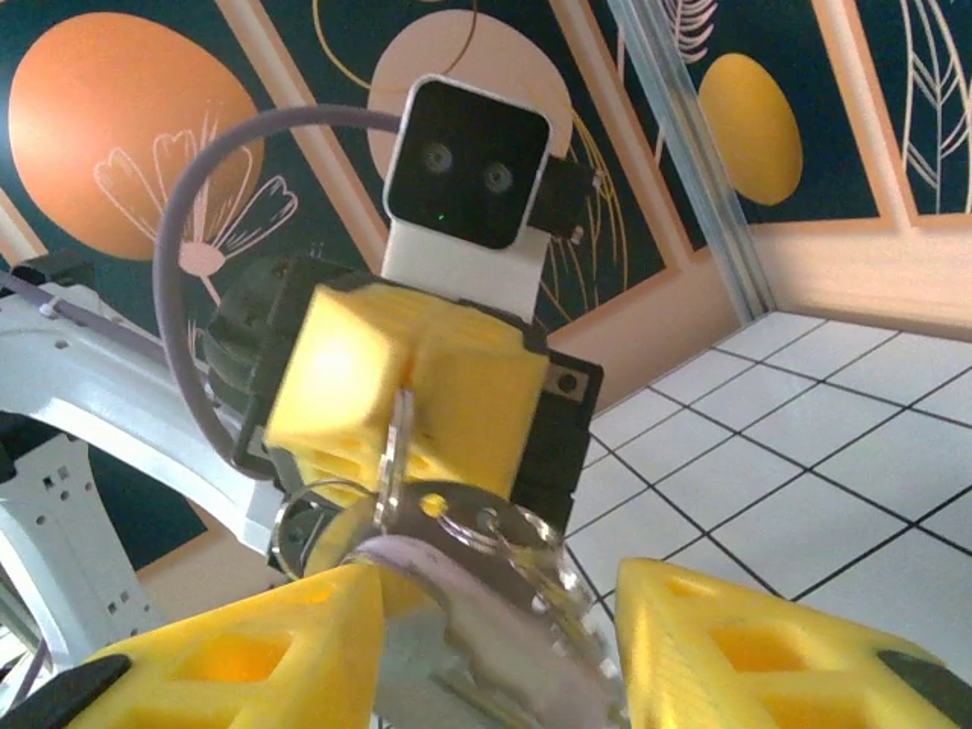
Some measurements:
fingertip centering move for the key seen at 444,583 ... Left 0.009m, up 0.000m
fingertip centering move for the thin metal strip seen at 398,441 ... Left 0.016m, up 0.018m
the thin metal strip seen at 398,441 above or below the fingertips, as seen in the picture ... Above
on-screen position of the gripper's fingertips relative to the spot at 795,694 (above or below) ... Above
